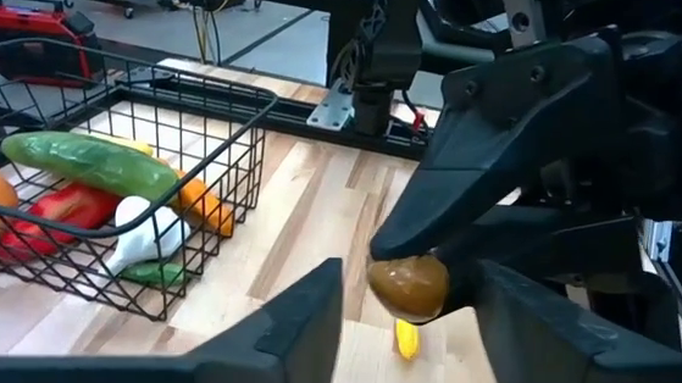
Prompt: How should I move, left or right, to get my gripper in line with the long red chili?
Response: Left

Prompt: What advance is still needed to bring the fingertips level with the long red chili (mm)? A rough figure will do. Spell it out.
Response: Two hundred thirty-two millimetres

